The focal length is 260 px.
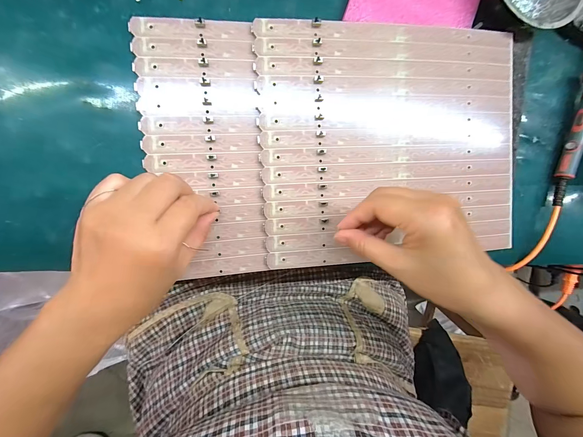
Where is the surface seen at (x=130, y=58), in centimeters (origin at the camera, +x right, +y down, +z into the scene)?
(-14.5, -14.4, 23.5)

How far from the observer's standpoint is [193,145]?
248 millimetres

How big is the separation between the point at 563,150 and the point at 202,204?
17.18 inches

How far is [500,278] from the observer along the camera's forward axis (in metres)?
0.20

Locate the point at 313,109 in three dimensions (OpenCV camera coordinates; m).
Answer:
(0.022, -0.108, 0.259)

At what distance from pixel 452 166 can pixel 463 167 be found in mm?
12

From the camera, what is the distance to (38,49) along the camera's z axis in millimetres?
224

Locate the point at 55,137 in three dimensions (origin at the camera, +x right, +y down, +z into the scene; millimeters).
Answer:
(-209, -72, 231)

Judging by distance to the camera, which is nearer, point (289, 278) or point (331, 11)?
point (331, 11)

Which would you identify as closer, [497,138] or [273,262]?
[273,262]

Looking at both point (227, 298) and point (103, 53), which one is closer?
point (103, 53)

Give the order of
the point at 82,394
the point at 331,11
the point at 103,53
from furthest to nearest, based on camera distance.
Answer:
the point at 82,394, the point at 331,11, the point at 103,53

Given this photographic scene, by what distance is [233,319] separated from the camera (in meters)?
0.33

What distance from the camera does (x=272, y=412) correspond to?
0.21m

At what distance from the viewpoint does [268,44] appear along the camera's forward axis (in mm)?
248

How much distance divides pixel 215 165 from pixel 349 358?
0.888ft

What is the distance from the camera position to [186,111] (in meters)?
0.24

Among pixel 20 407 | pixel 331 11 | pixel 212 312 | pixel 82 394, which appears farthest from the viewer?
pixel 82 394

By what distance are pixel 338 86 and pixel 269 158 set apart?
0.10 m

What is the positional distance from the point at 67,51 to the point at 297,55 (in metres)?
0.20

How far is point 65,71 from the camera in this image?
22.9cm

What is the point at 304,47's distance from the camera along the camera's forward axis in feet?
0.83

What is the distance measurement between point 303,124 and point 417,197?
131 mm
